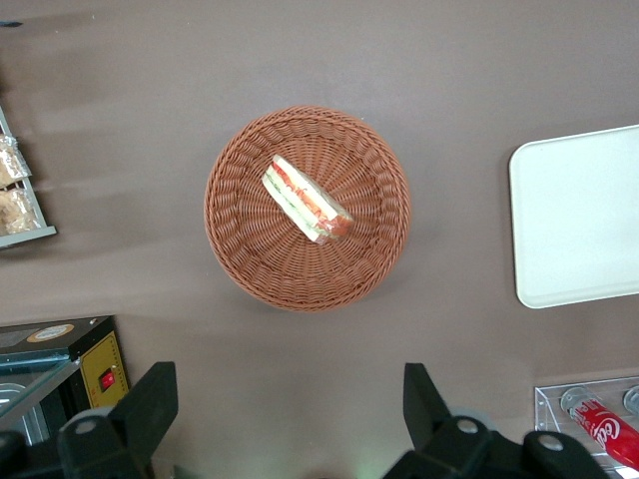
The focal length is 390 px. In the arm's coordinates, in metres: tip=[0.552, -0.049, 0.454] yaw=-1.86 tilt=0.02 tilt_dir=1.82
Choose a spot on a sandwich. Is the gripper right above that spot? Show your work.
Sandwich: pixel (305, 201)
Where the gripper would land: (316, 241)
Error right in the picture ≈ -0.014 m
Error up in the picture ≈ 0.047 m
Picture right, in the arm's axes = (cos(yaw), sin(yaw)) = (cos(-1.86), sin(-1.86)) = (-0.285, -0.958)
Picture up, in the arm's axes = (-sin(yaw), cos(yaw)) = (0.958, -0.285)
Move = error right × picture right + error up × picture up = -0.014 × (-0.285, -0.958) + 0.047 × (0.958, -0.285) = (0.049, 0.000) m
Target = tip + move = (0.552, -0.049) + (0.049, 0.000) = (0.601, -0.049) m
Length of the move = √(0.049² + 0.000²) = 0.049 m
Lined up (within 0.02 m)? 0.049 ≥ 0.02, so no
